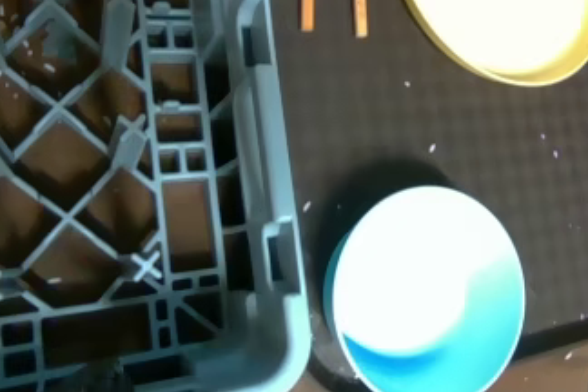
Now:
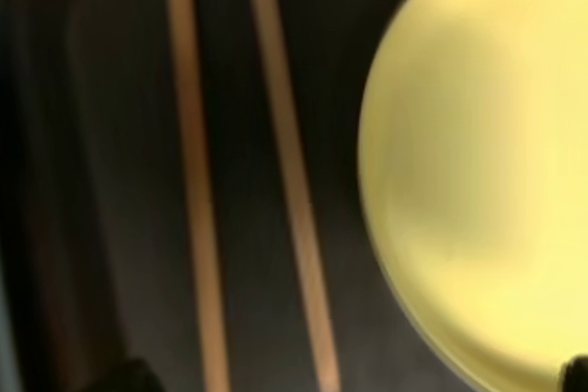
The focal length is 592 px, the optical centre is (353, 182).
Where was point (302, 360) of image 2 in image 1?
[347, 17]
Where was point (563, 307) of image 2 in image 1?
[473, 29]
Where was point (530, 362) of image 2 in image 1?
[456, 48]
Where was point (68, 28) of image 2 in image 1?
out of view
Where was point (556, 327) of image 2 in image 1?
[469, 37]
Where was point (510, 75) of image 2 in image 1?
out of view
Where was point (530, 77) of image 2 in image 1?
out of view
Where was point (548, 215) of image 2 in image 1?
out of view
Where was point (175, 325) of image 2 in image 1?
out of view
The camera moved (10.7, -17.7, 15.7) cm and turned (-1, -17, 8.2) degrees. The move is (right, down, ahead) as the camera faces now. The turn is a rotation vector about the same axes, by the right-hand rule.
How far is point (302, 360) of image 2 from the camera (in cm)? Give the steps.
Same point in image 1: (347, 17)
Lens distortion: small
With the camera's turn undone = (347, 17) rotated by (1, 17, -8.2) degrees = (501, -11)
Shift in y = -11 − 360 = -371 px
Pixels from centre = -11 − 182 = -193 px
Depth = (focal length × move down − pixels from centre × move ahead) ÷ shift = (592 × (-17.7) − (-193) × 15.7) ÷ (-371) = (-10478.4 − (-3030.1)) ÷ (-371) = -7448.3 ÷ (-371) = 20.1 cm
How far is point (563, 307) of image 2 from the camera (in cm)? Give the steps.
Same point in image 1: (473, 29)
Lens distortion: small
With the camera's turn undone = (473, 29) rotated by (1, 17, -8.2) degrees = (646, -30)
Shift in y = -30 − 307 = -337 px
Pixels from centre = -30 − 182 = -212 px
Depth = (focal length × move down − pixels from centre × move ahead) ÷ shift = (592 × (-17.7) − (-212) × 15.7) ÷ (-337) = (-10478.4 − (-3328.4)) ÷ (-337) = -7150 ÷ (-337) = 21.2 cm
